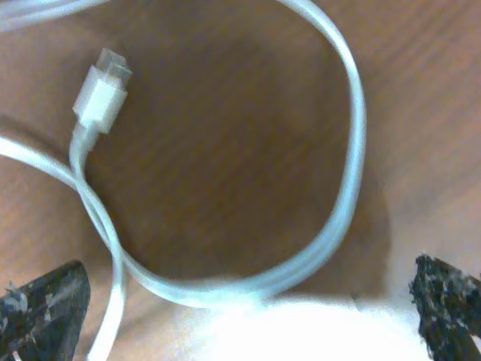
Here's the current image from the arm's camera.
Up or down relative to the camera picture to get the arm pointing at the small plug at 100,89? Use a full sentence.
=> In the wrist camera image, pointing straight at the small plug at 100,89 requires the gripper to move up.
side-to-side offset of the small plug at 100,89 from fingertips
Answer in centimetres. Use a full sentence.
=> The lateral shift required before the jaws line up with the small plug at 100,89 is 5.0 centimeters left.
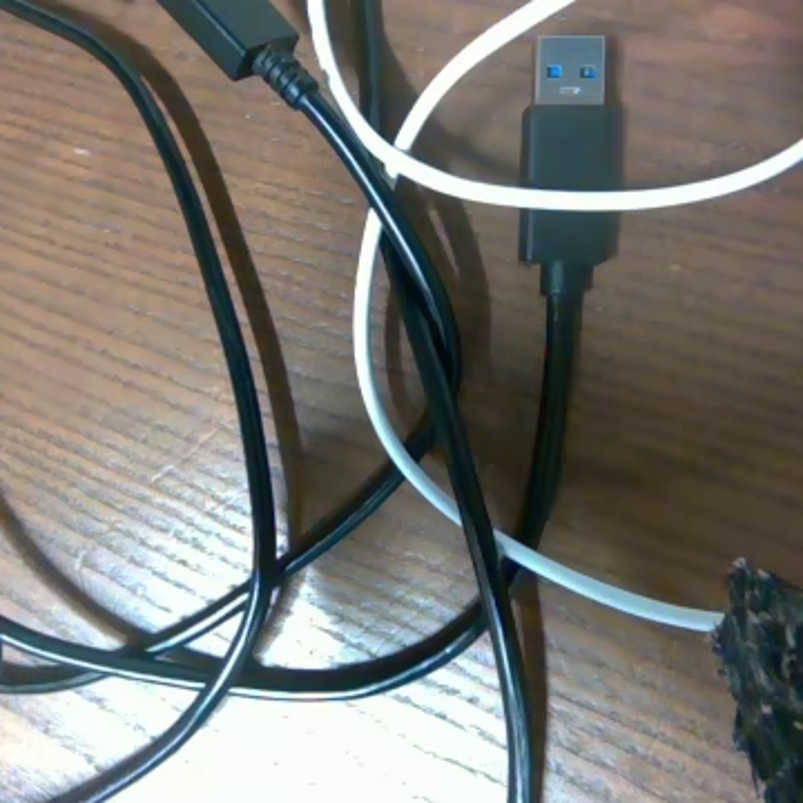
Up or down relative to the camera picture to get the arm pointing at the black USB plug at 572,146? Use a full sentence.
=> In the wrist camera image, pointing straight at the black USB plug at 572,146 requires the gripper to move up.
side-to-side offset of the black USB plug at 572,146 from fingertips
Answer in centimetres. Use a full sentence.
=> The lateral shift required before the jaws line up with the black USB plug at 572,146 is 4.0 centimeters right.
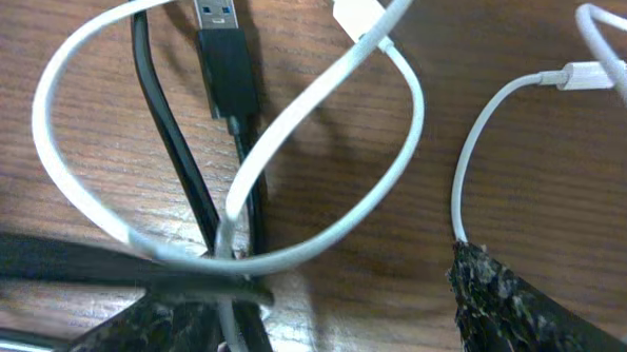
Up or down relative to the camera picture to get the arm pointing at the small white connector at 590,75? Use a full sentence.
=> In the wrist camera image, pointing straight at the small white connector at 590,75 requires the gripper to move up.
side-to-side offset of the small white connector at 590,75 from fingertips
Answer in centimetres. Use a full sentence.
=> The lateral shift required before the jaws line up with the small white connector at 590,75 is 9.0 centimeters right.
